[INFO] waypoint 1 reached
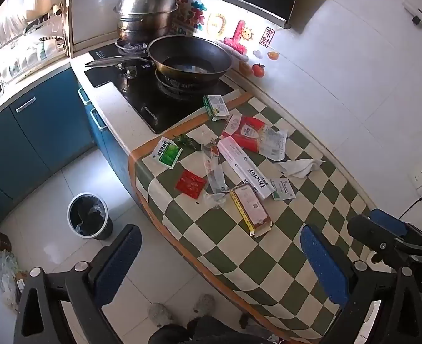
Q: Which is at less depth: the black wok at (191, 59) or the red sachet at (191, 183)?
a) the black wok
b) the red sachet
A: b
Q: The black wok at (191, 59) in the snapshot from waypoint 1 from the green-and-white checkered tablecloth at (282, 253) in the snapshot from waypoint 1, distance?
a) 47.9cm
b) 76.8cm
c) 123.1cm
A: b
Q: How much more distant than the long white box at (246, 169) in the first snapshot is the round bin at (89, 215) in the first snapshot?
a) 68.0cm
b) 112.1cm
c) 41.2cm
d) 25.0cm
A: c
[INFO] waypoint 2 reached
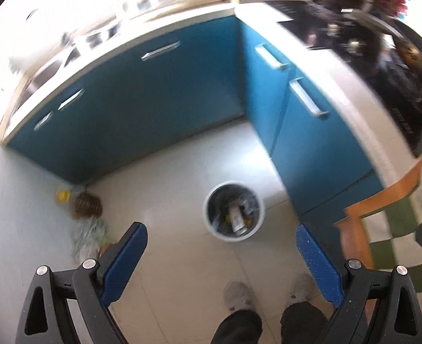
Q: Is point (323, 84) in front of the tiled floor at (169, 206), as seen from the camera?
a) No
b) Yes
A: b
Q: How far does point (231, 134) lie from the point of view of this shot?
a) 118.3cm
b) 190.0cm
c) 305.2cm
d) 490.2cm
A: a
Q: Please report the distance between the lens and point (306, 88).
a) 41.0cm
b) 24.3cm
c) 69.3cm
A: a
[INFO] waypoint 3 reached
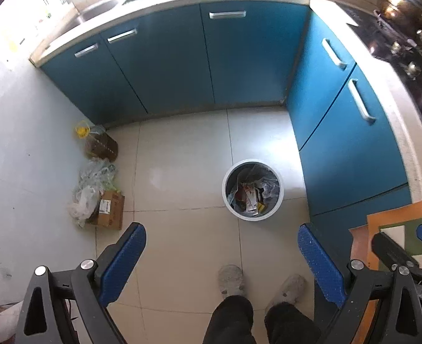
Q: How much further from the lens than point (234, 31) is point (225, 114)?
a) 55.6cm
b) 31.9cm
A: a
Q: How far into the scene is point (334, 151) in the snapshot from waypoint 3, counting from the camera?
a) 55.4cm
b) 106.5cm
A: a
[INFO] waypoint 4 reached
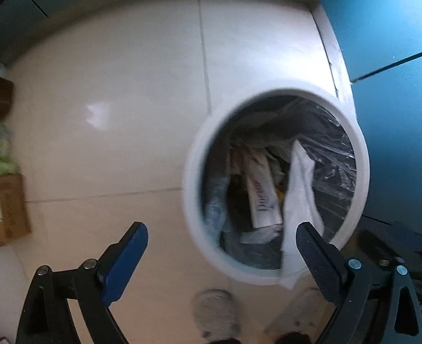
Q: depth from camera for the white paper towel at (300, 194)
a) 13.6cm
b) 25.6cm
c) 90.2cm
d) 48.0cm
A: b
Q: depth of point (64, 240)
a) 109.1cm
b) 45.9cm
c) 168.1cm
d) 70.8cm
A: b
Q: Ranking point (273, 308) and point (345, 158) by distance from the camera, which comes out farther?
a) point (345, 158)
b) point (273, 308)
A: b
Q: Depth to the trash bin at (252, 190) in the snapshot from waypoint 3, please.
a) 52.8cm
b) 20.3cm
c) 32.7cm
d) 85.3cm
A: d
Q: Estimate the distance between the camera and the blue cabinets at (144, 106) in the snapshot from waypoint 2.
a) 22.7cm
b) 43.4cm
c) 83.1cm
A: c
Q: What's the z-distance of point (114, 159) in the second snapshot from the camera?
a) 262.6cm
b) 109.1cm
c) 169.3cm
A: b
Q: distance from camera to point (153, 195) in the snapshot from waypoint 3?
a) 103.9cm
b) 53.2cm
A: a
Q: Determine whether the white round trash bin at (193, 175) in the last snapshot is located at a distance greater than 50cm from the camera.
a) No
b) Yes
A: a
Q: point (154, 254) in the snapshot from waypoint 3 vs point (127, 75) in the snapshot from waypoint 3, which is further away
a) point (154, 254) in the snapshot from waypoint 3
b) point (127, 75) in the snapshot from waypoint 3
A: a
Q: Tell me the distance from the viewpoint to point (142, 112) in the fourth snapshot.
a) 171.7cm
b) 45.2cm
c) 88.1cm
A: b
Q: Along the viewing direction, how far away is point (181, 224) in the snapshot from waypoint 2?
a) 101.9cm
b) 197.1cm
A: a
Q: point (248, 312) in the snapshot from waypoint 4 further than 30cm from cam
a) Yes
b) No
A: a
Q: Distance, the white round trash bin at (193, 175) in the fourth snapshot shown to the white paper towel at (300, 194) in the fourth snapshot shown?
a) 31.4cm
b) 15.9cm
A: b
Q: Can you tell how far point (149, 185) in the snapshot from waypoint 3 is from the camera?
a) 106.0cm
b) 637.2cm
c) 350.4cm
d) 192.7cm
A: a
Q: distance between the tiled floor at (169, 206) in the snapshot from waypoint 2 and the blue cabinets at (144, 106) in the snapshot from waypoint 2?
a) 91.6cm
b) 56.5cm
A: b
